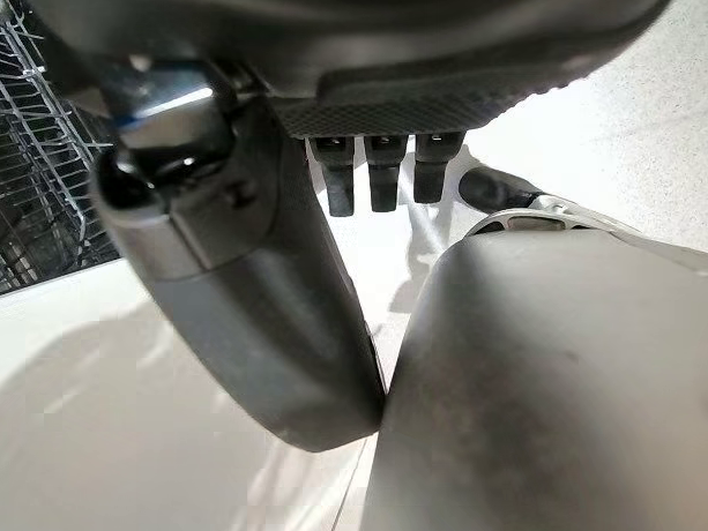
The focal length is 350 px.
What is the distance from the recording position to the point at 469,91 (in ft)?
0.21

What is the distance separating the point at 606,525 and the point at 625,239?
107 mm

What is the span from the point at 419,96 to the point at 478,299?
0.05 m

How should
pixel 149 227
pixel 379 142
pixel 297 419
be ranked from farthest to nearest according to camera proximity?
pixel 379 142
pixel 297 419
pixel 149 227

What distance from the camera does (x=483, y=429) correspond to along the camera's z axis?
5.9 cm

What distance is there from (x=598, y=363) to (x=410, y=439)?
3.9 centimetres

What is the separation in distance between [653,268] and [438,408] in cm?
7.2

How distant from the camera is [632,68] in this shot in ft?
1.82

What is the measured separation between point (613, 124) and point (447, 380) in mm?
703

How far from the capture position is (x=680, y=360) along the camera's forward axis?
0.208ft

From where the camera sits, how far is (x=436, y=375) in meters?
0.07

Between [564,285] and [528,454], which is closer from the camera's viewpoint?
[528,454]

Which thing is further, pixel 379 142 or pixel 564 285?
pixel 379 142

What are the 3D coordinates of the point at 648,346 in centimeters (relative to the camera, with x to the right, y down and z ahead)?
(5.8, 1.6, 6.7)

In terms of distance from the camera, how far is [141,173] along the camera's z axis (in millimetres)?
53

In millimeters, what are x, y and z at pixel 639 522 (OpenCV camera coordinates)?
(38, 34, 45)

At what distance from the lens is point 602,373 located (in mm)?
63

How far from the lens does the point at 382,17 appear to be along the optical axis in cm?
4.7

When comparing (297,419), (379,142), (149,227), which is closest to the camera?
(149,227)

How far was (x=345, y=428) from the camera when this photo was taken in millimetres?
81

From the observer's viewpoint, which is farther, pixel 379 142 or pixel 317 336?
pixel 379 142

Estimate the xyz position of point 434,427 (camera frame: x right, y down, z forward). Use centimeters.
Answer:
(1.5, 3.1, 6.5)

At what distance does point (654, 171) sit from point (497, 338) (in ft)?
2.31
